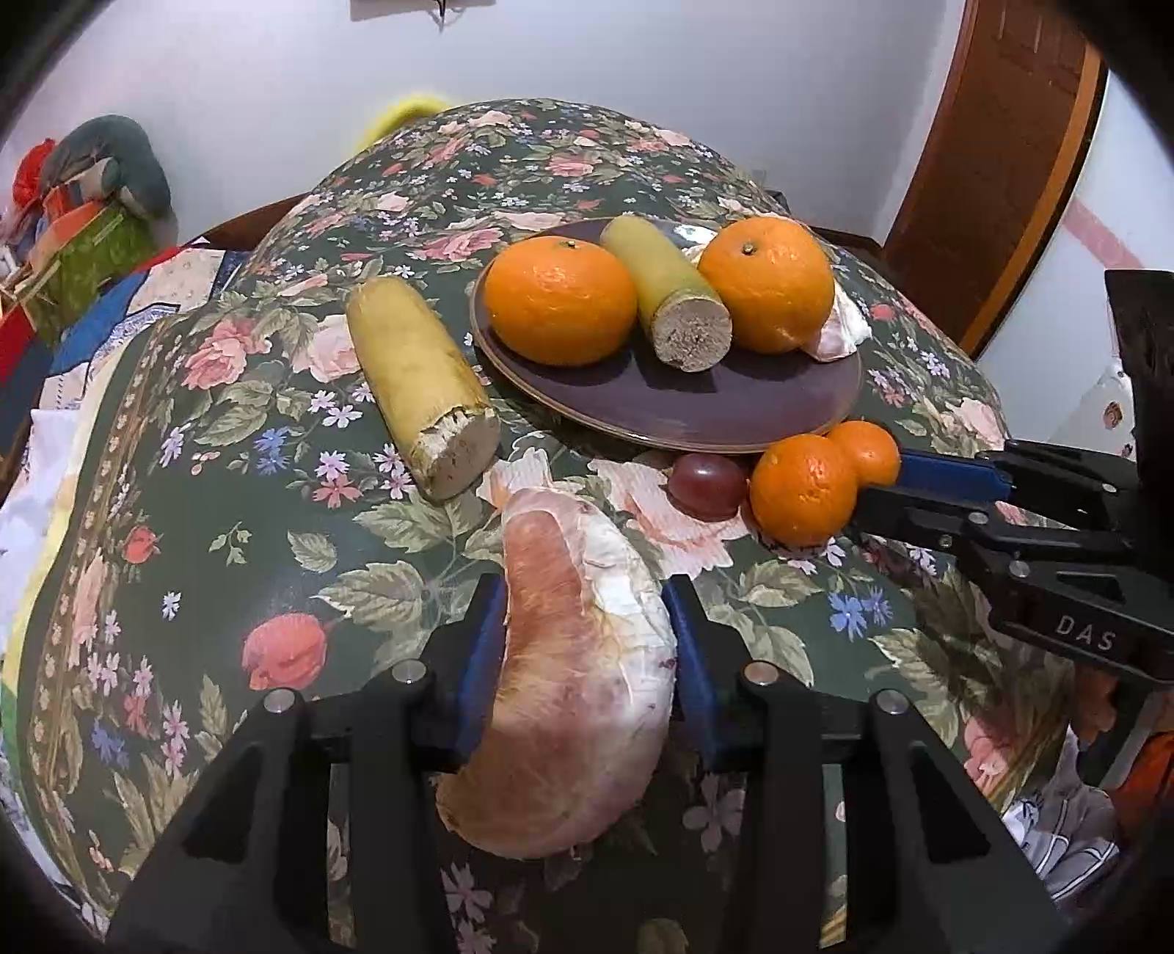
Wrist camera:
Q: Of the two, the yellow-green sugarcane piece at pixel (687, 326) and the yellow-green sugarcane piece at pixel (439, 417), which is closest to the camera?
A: The yellow-green sugarcane piece at pixel (439, 417) is in front.
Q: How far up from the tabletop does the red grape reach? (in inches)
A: It's 0.7 inches tall.
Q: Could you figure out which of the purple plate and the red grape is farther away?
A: The purple plate is farther.
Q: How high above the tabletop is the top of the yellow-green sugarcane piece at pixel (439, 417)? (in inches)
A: It reaches 1.1 inches.
